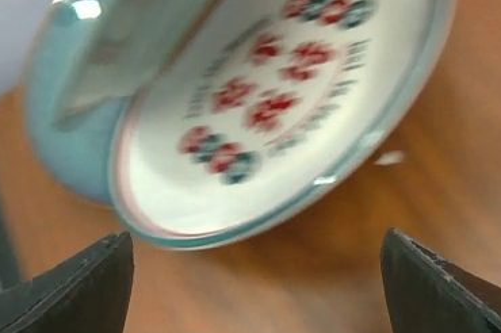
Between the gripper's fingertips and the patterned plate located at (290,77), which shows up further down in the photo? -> the gripper's fingertips
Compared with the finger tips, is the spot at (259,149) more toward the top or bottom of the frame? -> top
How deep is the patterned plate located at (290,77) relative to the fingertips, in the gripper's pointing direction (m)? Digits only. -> 0.13
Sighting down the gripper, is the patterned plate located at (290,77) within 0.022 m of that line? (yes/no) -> no
